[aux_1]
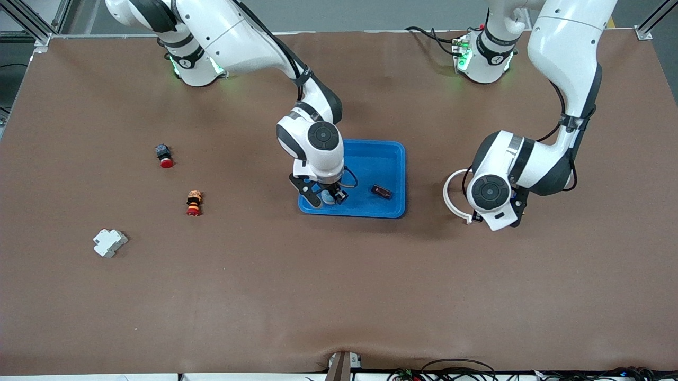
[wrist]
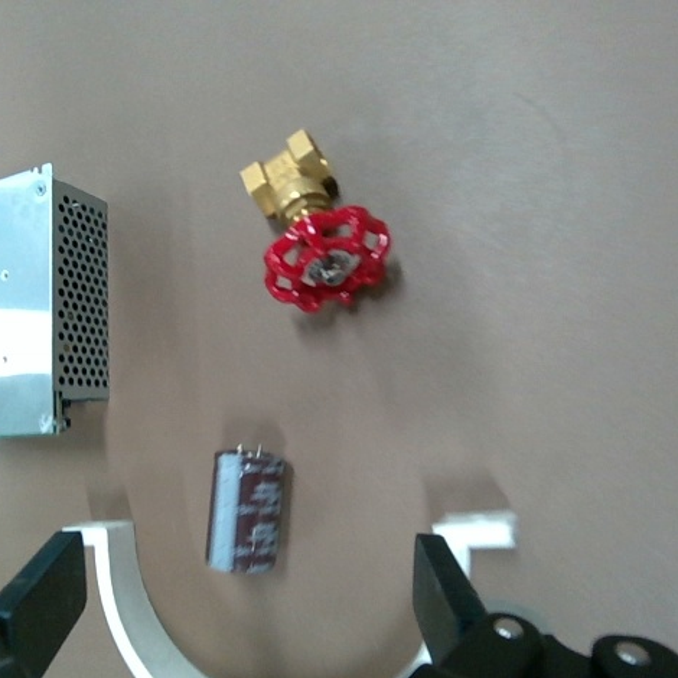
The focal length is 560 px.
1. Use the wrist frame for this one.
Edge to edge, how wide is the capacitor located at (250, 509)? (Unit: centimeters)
3.2 centimetres
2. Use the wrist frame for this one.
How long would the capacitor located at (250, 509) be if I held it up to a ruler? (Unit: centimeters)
5.0 centimetres
